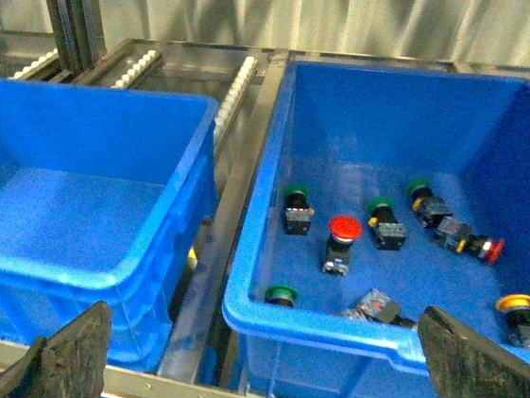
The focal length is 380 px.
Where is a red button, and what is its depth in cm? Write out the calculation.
Position in the image: (346, 228)
Endpoints: (330, 228), (362, 228)
Size in pixels = 362 - 330 = 32 px
Physical size: about 4.2 cm
Depth = focal length * physical size / size in pixels = 380 * 4.2 / 32 = 49.9 cm
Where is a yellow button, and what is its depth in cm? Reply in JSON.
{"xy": [513, 302], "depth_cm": 42.3}
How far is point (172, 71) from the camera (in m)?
1.025
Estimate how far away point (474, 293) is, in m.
0.464
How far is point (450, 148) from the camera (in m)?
0.631
